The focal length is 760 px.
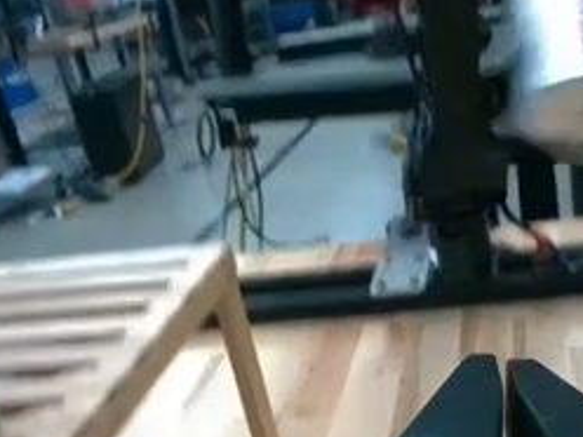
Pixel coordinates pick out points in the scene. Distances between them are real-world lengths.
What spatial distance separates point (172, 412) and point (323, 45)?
2.529 ft

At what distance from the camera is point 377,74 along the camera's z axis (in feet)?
3.432

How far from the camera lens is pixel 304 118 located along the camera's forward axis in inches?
43.64

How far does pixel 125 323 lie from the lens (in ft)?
1.223

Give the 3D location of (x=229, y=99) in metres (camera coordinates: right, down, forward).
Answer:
(-0.084, -0.172, 1.154)

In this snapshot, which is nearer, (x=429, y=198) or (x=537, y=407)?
(x=537, y=407)

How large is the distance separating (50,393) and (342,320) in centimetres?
39.6

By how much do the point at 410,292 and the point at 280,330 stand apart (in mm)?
123

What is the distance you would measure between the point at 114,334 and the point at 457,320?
0.359 metres

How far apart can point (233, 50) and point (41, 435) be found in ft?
3.105

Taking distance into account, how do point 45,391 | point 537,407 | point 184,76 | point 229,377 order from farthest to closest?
point 184,76 → point 229,377 → point 45,391 → point 537,407

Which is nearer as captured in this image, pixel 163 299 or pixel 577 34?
pixel 577 34

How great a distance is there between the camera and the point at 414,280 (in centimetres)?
69.1

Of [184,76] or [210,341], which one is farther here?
[184,76]

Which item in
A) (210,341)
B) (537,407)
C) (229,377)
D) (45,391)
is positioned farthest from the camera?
(210,341)

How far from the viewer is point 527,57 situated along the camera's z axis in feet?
0.652

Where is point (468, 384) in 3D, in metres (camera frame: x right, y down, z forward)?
(0.022, 0.020, 0.091)

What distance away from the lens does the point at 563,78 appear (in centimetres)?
18.8

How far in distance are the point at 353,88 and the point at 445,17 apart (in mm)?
511

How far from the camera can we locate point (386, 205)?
3.206 m

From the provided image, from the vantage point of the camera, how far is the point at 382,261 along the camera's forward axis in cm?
74.1

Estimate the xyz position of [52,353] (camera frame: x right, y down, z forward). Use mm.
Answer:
(-103, 60, 358)

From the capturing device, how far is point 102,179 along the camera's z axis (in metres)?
4.409
